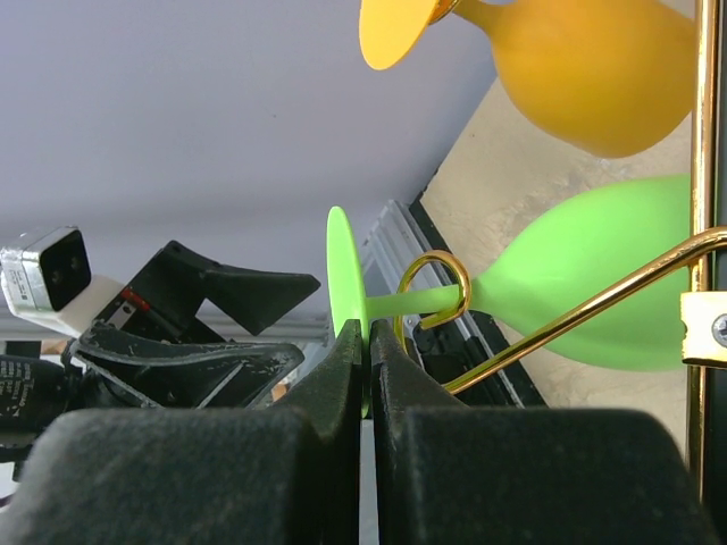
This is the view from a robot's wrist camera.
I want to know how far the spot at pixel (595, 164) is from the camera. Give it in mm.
around 416 millimetres
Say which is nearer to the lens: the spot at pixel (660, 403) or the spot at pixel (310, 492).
the spot at pixel (310, 492)
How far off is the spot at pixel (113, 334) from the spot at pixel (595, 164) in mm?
around 418 millimetres
